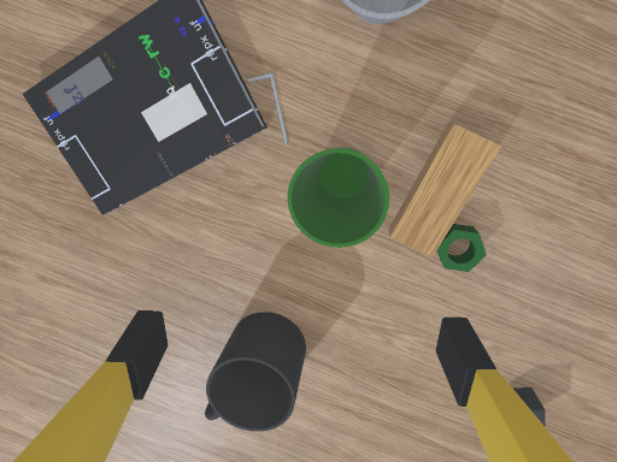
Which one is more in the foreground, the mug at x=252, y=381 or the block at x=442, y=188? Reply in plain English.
Weighing the mug at x=252, y=381 against the block at x=442, y=188 for camera distance, the nearer is the block.
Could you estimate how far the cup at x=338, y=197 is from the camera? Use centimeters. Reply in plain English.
The cup at x=338, y=197 lies at roughly 37.0cm from the camera.
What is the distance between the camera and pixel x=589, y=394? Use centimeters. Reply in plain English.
The range from the camera to pixel x=589, y=394 is 40.9cm.
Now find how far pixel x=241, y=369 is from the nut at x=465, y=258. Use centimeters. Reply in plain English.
The distance from the nut at x=465, y=258 to pixel x=241, y=369 is 26.9cm.
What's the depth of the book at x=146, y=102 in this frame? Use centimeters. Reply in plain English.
The camera's distance to the book at x=146, y=102 comes out to 34.9cm.
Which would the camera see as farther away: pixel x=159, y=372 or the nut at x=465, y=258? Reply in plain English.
In terms of distance to the camera, between pixel x=159, y=372 and the nut at x=465, y=258 the larger belongs to pixel x=159, y=372.
